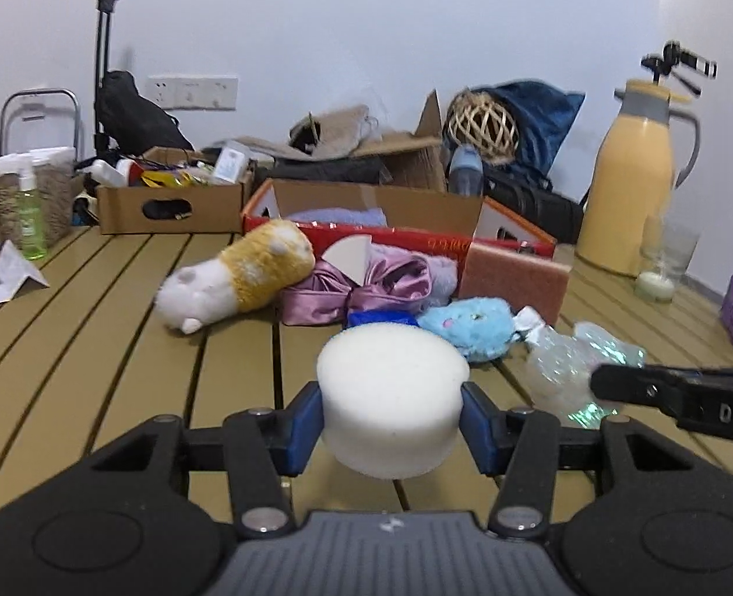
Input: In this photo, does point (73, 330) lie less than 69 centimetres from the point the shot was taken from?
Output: yes
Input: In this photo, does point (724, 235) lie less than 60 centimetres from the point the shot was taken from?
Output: no
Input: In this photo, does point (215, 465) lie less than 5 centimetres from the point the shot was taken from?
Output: no
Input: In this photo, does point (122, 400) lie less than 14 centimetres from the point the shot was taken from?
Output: no
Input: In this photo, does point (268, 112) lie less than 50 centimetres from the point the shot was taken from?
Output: no
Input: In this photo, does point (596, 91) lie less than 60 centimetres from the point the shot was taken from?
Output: no
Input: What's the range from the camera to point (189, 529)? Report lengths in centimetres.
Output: About 5.5 centimetres from the camera.
